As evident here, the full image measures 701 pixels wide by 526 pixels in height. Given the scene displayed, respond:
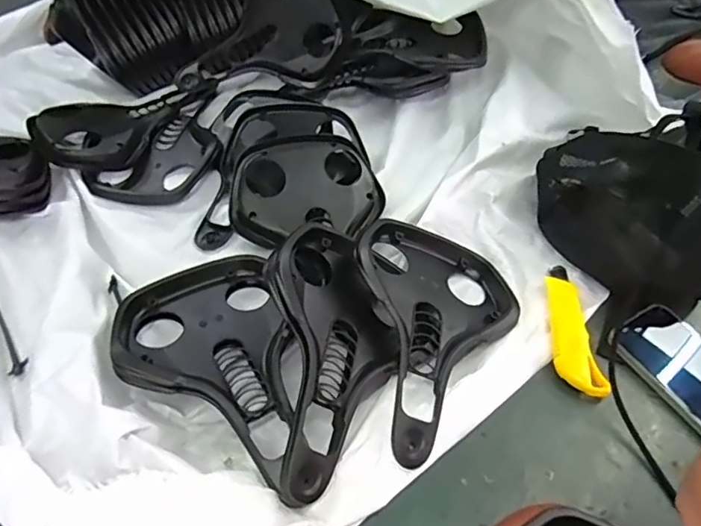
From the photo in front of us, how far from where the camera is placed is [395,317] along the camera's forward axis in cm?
48.8

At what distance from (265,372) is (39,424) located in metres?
0.186

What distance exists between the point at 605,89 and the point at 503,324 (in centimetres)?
36.6

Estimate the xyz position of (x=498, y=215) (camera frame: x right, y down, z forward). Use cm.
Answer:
(17.0, -5.4, 61.8)

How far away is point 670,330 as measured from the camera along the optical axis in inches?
21.02

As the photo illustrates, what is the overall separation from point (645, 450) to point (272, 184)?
1.507 feet

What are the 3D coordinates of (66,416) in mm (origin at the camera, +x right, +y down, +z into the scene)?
(-233, 127, 445)

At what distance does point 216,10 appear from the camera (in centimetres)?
74.8

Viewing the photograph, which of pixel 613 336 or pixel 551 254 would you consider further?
pixel 551 254

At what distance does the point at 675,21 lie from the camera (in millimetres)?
884

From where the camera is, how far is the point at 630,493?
1.456 feet

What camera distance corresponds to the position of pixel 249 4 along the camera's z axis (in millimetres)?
758

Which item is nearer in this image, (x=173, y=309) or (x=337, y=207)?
(x=173, y=309)

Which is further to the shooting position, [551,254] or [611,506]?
[551,254]

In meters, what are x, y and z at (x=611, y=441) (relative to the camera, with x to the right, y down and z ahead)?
(0.233, 0.159, 0.479)

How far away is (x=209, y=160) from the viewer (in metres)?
0.678

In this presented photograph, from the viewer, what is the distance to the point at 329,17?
0.719 metres

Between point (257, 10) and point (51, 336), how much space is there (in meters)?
0.509

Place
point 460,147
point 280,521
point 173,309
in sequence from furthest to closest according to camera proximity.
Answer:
point 460,147
point 173,309
point 280,521

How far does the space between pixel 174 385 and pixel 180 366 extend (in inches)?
1.08

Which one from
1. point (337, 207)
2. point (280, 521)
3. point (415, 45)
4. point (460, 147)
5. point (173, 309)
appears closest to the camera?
point (280, 521)

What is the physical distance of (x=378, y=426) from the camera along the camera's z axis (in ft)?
1.532

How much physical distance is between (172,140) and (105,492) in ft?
1.479
